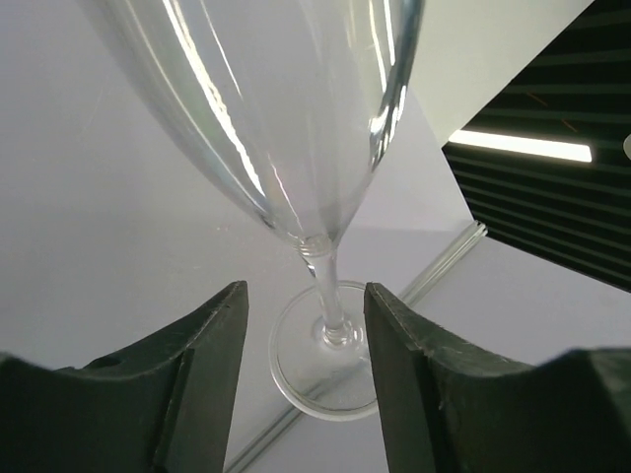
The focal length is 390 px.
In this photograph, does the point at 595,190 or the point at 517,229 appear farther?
the point at 517,229

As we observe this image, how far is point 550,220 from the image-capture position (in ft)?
8.33

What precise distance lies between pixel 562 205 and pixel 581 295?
1955 millimetres

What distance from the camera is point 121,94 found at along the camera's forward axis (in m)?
0.56

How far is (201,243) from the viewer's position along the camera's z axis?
0.69 meters

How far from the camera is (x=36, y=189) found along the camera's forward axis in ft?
1.82

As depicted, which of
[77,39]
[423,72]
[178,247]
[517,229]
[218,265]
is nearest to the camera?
[77,39]

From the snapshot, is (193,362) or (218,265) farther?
(218,265)

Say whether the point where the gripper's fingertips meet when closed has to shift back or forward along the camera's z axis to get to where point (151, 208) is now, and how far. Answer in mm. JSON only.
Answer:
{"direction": "forward", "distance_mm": 486}

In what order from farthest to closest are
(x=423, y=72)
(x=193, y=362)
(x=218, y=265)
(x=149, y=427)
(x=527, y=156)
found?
1. (x=527, y=156)
2. (x=423, y=72)
3. (x=218, y=265)
4. (x=193, y=362)
5. (x=149, y=427)

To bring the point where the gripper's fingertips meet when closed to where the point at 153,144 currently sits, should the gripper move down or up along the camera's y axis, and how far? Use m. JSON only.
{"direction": "up", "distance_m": 0.170}

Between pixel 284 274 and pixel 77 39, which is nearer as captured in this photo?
pixel 77 39

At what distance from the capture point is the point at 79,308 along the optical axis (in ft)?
2.09

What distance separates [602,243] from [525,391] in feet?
9.70

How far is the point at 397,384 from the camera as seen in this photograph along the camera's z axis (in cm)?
9.4

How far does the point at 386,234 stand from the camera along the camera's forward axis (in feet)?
2.89

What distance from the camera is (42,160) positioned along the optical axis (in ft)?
1.80

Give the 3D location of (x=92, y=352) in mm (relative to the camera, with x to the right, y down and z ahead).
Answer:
(-380, 194, 669)

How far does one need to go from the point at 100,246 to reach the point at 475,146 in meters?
2.52

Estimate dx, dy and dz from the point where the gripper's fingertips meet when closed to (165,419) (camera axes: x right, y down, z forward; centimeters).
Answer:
(-2.3, 1.3, -8.2)

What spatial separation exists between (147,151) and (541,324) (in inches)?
30.91

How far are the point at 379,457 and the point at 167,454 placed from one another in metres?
0.78

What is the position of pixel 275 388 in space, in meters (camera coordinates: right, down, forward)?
(-0.079, 0.337, 0.880)

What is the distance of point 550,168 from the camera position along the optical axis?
88.56 inches

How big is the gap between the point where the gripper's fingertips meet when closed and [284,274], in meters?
0.65

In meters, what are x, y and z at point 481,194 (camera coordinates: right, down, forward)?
(1.273, -0.345, 2.865)

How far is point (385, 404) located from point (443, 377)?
0.05 m
